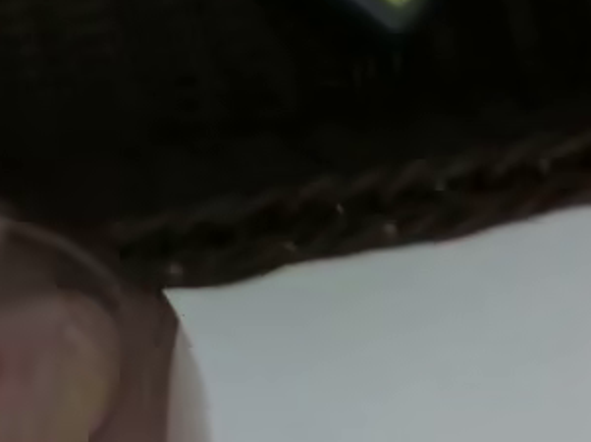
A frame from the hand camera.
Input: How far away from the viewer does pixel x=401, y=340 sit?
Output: 36.0 cm
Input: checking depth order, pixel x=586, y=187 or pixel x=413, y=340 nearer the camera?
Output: Pixel x=586, y=187
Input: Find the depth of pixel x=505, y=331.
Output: 36.0 cm
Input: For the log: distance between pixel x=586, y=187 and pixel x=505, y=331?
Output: 11.3 cm
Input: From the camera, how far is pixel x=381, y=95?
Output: 35.1 cm
